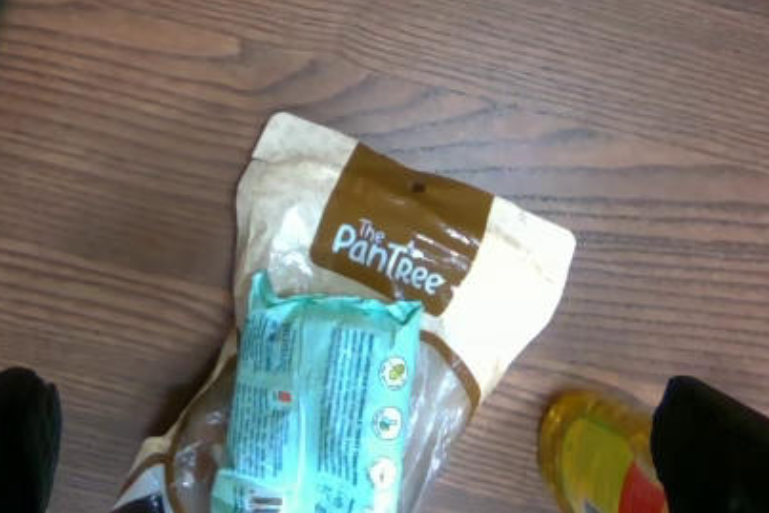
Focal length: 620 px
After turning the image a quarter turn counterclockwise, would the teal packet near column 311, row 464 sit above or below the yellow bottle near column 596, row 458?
Below

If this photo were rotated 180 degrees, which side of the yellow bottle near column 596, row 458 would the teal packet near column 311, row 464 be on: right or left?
Right

